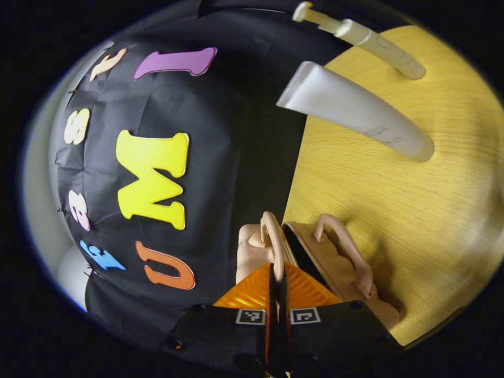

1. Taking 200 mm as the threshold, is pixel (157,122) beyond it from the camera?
Yes.
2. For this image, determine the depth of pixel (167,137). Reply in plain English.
Roughly 415 mm from the viewpoint.
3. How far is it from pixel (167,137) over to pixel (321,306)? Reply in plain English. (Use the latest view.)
Close to 510 mm.
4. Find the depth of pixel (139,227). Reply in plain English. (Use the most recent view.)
Depth: 513 mm.
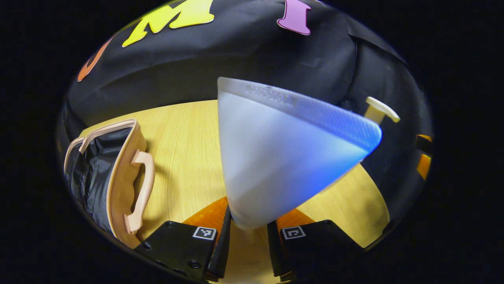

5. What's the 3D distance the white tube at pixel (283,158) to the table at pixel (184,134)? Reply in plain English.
Somewhere around 258 mm.
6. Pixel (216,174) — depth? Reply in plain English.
Maybe 197 mm.
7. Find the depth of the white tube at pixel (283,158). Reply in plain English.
Roughly 66 mm from the viewpoint.
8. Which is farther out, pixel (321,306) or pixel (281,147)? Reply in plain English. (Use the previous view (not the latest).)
Pixel (281,147) is further away.
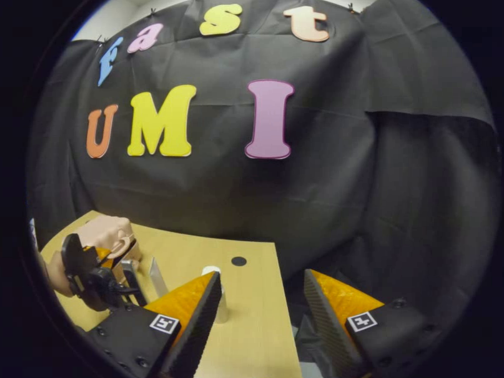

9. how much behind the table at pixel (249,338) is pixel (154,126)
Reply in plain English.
Approximately 352 mm.
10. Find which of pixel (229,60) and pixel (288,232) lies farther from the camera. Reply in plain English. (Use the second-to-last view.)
Pixel (229,60) is deeper.
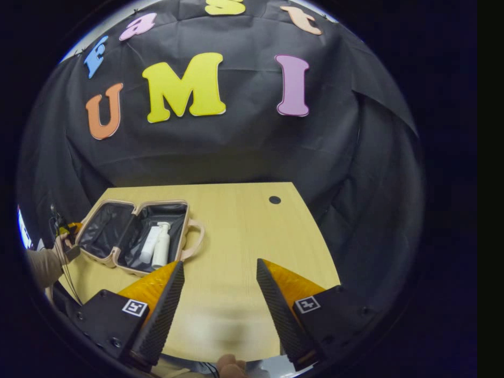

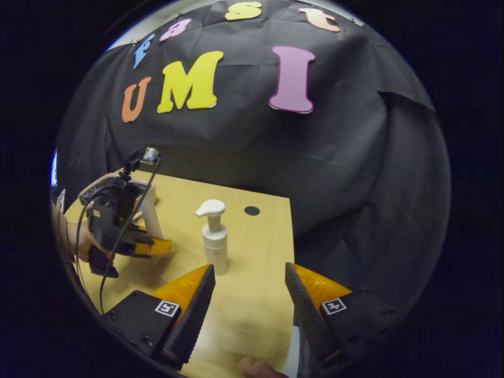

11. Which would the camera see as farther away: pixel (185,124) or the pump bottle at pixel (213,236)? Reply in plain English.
Pixel (185,124) is farther.
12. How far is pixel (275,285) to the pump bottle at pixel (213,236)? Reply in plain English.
My estimate is 203 mm.
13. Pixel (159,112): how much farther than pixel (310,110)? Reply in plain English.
Just about 106 mm.
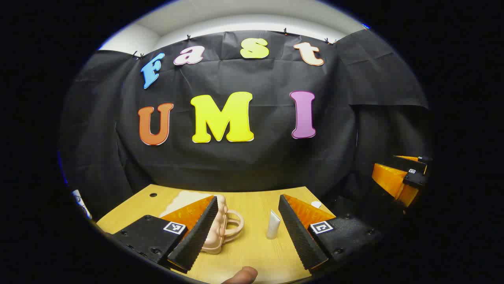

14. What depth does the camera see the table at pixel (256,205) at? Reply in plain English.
Close to 546 mm.
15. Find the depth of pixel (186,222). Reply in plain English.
Somewhere near 67 mm.
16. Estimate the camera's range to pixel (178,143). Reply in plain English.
I'd estimate 592 mm.
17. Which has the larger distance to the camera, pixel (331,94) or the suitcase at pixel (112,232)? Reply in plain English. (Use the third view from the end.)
Pixel (331,94) is further away.
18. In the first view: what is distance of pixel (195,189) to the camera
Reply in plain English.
Around 464 mm.
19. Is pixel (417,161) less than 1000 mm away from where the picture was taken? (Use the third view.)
Yes.
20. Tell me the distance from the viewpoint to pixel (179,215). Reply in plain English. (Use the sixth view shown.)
Estimated at 76 mm.
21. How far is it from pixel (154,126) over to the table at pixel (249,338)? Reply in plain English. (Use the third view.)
About 854 mm.
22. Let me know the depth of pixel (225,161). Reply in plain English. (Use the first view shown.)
Around 443 mm.
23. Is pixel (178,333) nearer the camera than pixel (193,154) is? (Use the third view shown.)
Yes.
